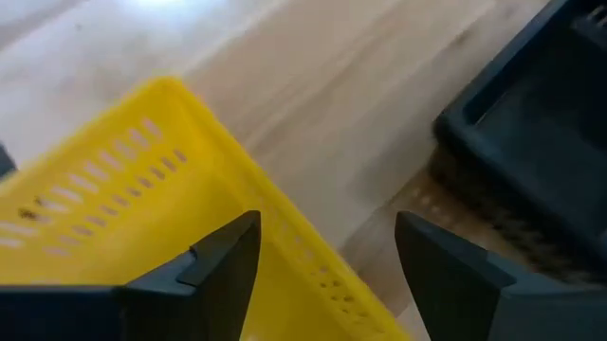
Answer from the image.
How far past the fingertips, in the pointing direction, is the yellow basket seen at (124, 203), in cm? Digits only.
4.4

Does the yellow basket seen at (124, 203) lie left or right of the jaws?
left

